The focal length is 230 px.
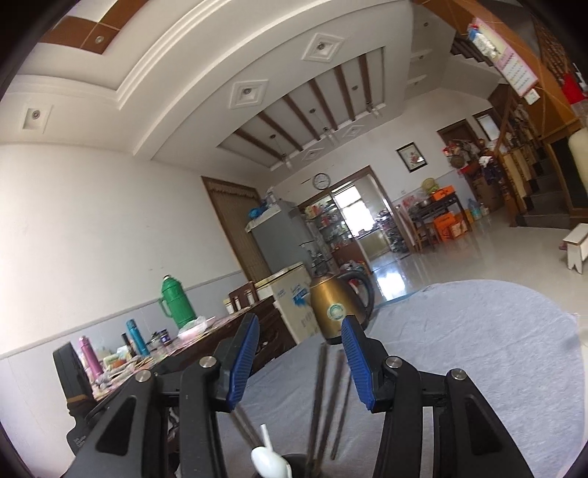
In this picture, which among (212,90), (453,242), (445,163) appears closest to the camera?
(212,90)

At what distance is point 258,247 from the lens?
338.5 cm

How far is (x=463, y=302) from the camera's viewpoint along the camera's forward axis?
0.448 metres

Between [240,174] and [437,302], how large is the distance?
381.8cm

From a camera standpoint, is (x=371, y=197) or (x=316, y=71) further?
(x=371, y=197)

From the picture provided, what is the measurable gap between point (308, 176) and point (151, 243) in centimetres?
378.0

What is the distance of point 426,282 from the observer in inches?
92.81

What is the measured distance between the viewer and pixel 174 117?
1651 millimetres

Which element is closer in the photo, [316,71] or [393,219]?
[316,71]

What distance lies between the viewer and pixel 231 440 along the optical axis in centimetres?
35.6

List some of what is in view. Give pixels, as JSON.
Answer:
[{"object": "dark round holder", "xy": [297, 461]}, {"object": "white spoon", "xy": [266, 457]}]

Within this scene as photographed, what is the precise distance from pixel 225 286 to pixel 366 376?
2.450m

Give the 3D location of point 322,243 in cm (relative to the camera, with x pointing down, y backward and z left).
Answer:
(-30.7, -426.8, -47.1)

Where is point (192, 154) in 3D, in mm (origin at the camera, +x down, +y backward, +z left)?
(-1347, -2442, 1353)

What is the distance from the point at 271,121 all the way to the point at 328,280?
2.842 meters

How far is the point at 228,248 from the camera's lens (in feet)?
9.016

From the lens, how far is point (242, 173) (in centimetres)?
368.5

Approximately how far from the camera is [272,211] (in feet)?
10.489
